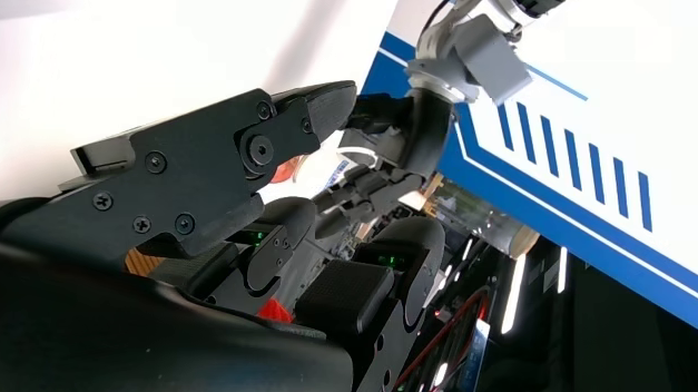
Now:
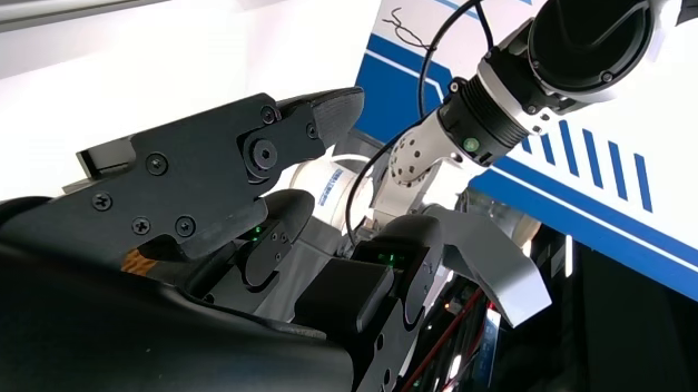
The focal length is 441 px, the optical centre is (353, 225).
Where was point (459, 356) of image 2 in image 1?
[445, 364]
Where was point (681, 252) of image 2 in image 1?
[678, 273]
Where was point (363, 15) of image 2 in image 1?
[382, 6]
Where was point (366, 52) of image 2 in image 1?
[379, 51]
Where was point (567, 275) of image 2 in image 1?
[559, 291]
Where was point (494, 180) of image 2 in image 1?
[496, 188]
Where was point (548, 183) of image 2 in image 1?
[550, 194]
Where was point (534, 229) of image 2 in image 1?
[532, 242]
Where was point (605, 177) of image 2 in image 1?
[607, 193]
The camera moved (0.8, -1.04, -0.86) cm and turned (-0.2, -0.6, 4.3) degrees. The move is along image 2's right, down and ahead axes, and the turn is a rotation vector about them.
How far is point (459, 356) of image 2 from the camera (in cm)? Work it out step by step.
In image 1: (445, 364)
Lens distortion: small
With the camera's turn undone = (445, 364) rotated by (0.2, 0.6, -4.3) degrees = (460, 355)
Shift in x = 460 - 459 = 1 px, too small to triangulate
Estimated depth ≈ 444.1 cm
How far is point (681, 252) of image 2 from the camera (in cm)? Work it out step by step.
In image 1: (678, 273)
Lens distortion: small
With the camera's turn undone = (678, 273) rotated by (0.2, 0.6, -4.3) degrees = (688, 247)
Shift in x = 688 - 681 = 7 px, too small to triangulate
Estimated depth ≈ 105.2 cm
